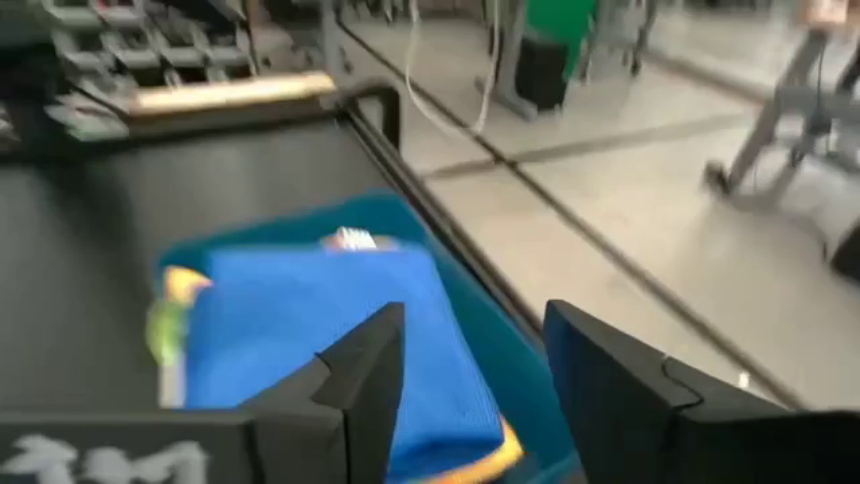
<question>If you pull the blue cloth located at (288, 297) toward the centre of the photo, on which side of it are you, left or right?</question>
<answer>Right</answer>
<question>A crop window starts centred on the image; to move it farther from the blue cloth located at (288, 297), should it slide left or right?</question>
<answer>Right</answer>
